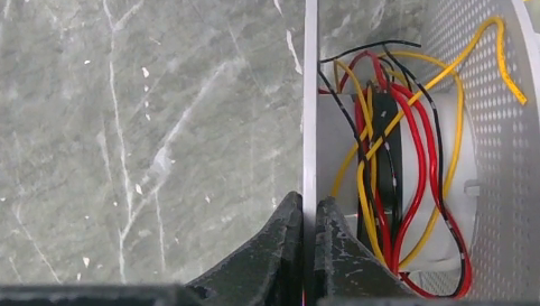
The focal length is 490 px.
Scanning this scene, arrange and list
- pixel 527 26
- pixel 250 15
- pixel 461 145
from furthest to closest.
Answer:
1. pixel 250 15
2. pixel 461 145
3. pixel 527 26

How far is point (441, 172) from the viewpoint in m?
0.171

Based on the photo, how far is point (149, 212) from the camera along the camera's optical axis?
0.362m

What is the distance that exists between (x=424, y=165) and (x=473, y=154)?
0.018m

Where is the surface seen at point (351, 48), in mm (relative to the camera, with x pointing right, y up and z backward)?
(57, 72, -330)

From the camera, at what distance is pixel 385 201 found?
176mm

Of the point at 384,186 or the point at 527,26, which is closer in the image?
the point at 527,26

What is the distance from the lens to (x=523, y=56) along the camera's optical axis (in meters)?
0.131

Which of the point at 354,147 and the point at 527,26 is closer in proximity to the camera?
the point at 527,26

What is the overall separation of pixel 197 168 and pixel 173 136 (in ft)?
0.093

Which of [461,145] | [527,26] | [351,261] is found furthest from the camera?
[461,145]

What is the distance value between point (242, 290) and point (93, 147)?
30.4 cm

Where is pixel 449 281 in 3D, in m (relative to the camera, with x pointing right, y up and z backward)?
(0.069, -0.049, -0.178)

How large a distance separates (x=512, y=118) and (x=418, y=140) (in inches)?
1.58

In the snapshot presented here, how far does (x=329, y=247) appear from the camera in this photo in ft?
0.321

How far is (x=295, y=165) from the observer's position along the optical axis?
1.139 ft

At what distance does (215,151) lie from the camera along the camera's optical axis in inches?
13.79

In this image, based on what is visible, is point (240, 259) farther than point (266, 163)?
No

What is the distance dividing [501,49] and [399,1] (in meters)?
0.191

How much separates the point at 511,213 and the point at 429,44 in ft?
0.334

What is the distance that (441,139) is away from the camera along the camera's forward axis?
0.175 m

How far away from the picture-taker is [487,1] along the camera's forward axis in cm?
15.5

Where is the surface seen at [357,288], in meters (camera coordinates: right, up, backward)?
(0.014, -0.022, -0.077)
